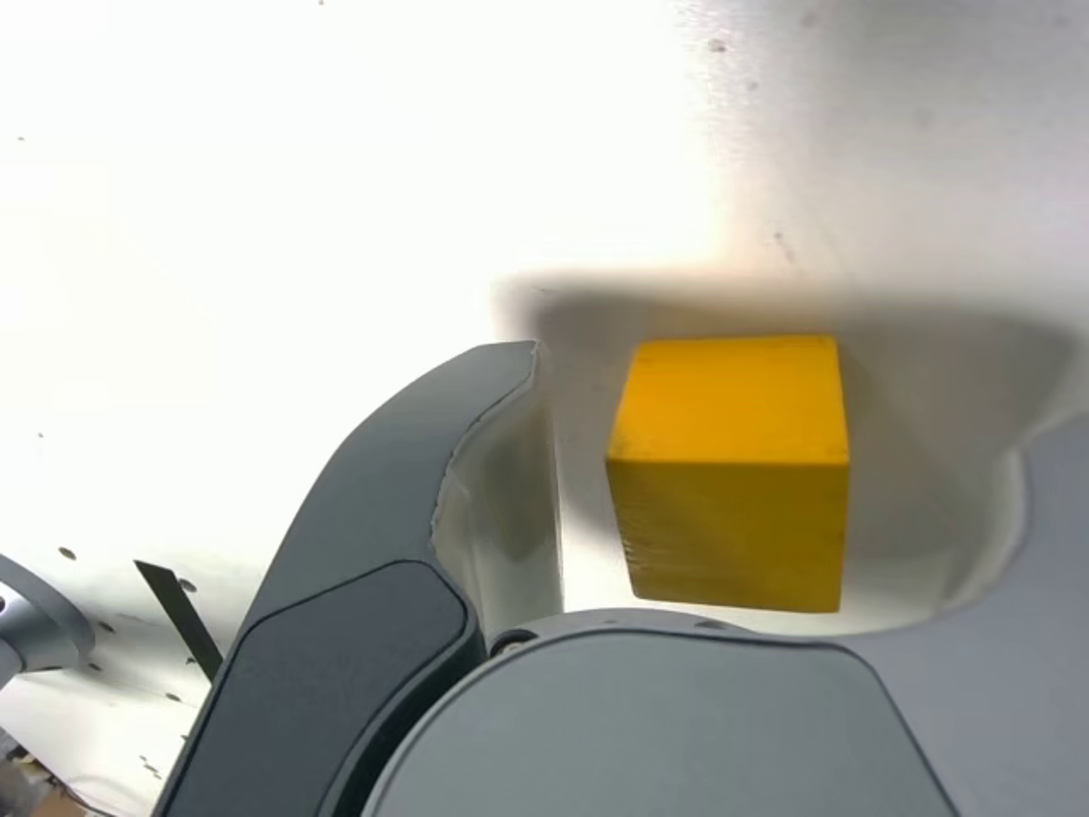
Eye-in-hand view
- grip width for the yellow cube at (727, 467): 1.5 inches
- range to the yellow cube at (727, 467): 4.2 inches
